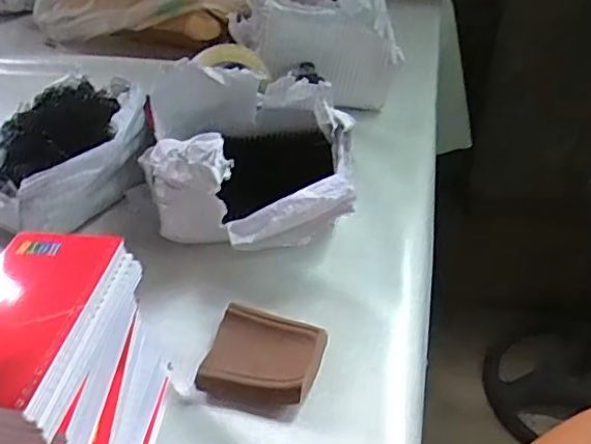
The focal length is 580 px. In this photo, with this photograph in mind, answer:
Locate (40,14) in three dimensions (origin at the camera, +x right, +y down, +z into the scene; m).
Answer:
(-0.439, -0.359, 0.996)

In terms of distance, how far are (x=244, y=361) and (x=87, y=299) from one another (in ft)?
0.497

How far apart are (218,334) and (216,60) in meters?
0.341

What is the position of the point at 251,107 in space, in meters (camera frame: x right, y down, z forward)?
(-0.048, -0.126, 0.632)

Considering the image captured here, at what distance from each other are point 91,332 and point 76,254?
57 mm

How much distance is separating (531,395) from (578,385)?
0.112 metres

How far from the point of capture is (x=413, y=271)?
0.584m

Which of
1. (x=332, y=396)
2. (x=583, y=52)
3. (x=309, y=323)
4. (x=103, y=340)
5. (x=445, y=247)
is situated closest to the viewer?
(x=103, y=340)

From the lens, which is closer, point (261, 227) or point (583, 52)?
point (261, 227)

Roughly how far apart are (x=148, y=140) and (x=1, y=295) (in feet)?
1.065

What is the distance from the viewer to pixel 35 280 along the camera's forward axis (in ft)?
1.199

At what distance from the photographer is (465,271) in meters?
1.759

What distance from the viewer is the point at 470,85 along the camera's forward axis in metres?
1.357

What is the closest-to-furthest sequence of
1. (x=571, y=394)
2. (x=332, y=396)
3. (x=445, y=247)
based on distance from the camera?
(x=332, y=396) → (x=571, y=394) → (x=445, y=247)

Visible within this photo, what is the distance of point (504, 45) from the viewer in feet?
4.024

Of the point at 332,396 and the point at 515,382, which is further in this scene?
the point at 515,382

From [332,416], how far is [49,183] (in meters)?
0.345

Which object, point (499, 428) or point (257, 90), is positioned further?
point (499, 428)

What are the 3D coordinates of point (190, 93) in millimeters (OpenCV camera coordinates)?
(-113, -138, 622)

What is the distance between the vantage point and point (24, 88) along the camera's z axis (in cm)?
85.3

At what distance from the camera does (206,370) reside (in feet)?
1.504

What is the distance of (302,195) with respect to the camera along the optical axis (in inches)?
21.32

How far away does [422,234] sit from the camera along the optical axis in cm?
62.7
